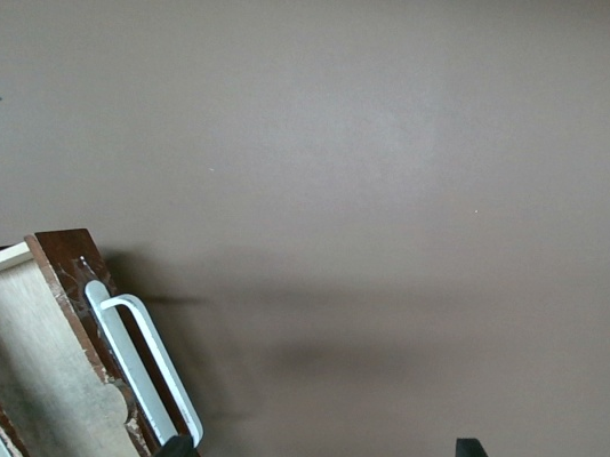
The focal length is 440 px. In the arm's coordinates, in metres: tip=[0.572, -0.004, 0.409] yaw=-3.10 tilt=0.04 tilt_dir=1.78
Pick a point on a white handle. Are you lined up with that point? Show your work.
White handle: pixel (104, 303)
Spot straight below the gripper: (341, 254)
Error right in the image ≈ -0.216 m
Error up in the image ≈ -0.018 m
Image right, in the arm's axes = (cos(yaw), sin(yaw)) = (cos(-3.10), sin(-3.10)) = (-0.999, -0.042)
Image up, in the arm's axes = (-sin(yaw), cos(yaw)) = (0.042, -0.999)
Move = error right × image right + error up × image up = -0.216 × (-0.999, -0.042) + (-0.018) × (0.042, -0.999) = (0.215, 0.027) m
Goal = tip + move = (0.572, -0.004) + (0.215, 0.027) = (0.787, 0.023) m
Length of the move = √(0.215² + 0.027²) = 0.217 m
Lined up (within 0.02 m)? 0.217 ≥ 0.02, so no
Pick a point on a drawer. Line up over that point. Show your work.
Drawer: pixel (71, 429)
Spot straight below the gripper: (341, 254)
Error right in the image ≈ -0.283 m
Error up in the image ≈ -0.159 m
Image right, in the arm's axes = (cos(yaw), sin(yaw)) = (cos(-3.10), sin(-3.10)) = (-0.999, -0.042)
Image up, in the arm's axes = (-sin(yaw), cos(yaw)) = (0.042, -0.999)
Move = error right × image right + error up × image up = -0.283 × (-0.999, -0.042) + (-0.159) × (0.042, -0.999) = (0.276, 0.171) m
Goal = tip + move = (0.572, -0.004) + (0.276, 0.171) = (0.848, 0.167) m
Length of the move = √(0.276² + 0.171²) = 0.325 m
Lined up to begin with (within 0.02 m)? 0.325 ≥ 0.02, so no
